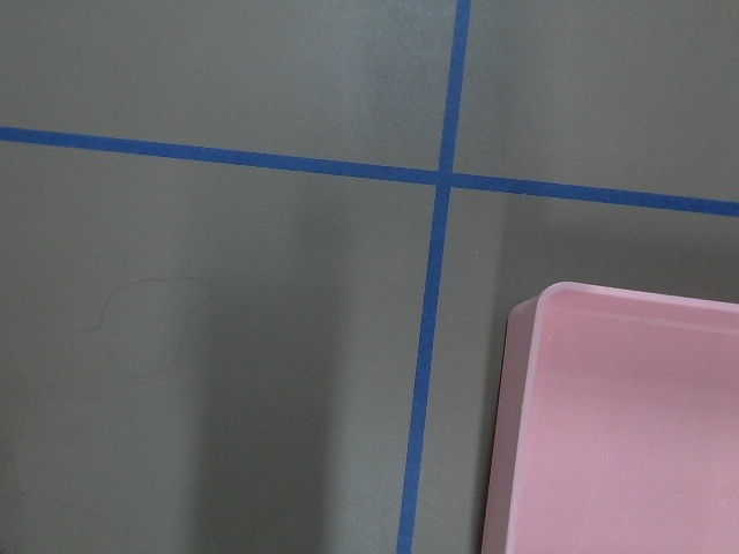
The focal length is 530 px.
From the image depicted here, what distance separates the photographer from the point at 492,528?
0.32 meters

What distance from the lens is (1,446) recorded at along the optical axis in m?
0.37

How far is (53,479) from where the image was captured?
0.37m

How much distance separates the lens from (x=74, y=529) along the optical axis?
1.209 feet

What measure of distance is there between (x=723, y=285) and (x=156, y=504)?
16.41 inches

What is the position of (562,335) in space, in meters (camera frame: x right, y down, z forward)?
(0.130, 0.041, 0.363)

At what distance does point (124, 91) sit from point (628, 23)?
1.186 feet

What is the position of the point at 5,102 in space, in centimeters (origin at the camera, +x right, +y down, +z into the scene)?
(-26.6, -12.6, 38.6)

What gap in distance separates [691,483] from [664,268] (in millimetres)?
144

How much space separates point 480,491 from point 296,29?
0.35 m

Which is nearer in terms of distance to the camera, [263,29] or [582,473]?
[582,473]

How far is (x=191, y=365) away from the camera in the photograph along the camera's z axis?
372mm

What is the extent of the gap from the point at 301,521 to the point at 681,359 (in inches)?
11.01

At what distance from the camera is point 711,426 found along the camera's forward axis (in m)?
0.36

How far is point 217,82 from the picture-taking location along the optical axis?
381 mm

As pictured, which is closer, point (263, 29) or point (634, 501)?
point (634, 501)

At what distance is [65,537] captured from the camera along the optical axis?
1.209 feet

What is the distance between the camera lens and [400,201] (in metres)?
0.37

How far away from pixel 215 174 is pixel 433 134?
157 mm

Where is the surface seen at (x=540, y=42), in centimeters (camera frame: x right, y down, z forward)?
(12.0, -16.4, 37.5)
